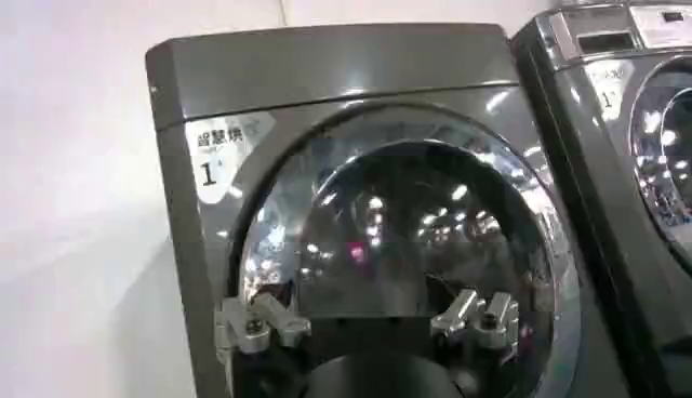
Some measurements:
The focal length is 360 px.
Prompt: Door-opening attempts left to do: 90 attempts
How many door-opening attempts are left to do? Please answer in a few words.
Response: 90 attempts.

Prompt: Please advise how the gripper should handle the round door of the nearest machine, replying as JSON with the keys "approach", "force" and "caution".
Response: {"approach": "Grip the door at its rim or handle and move it slowly along its hinge arc", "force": "gentle", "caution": "Avoid striking or scratching the glossy surface, and stop if the door resists"}

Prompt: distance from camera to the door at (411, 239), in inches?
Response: 23.4

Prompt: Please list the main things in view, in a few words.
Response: Two grey front-loading machines, white labels, a pale wall, gripper jaws.

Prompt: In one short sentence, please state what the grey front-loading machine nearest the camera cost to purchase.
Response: The purchase price of the machine cannot be determined from the photo.

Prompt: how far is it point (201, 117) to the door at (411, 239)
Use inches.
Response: 15.0

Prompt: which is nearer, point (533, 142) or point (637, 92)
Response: point (533, 142)

